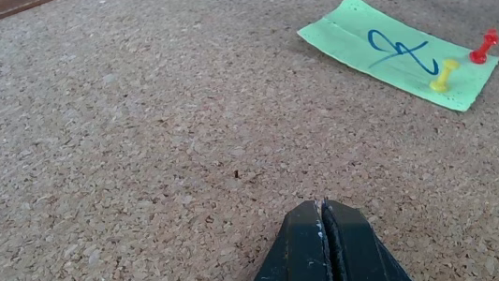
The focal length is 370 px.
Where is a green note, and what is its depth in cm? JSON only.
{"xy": [366, 39], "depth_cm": 17.9}
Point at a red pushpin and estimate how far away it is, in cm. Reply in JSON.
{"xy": [491, 38], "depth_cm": 16.7}
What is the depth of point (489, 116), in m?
0.148
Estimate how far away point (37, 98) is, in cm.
14.0
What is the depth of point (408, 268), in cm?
10.3
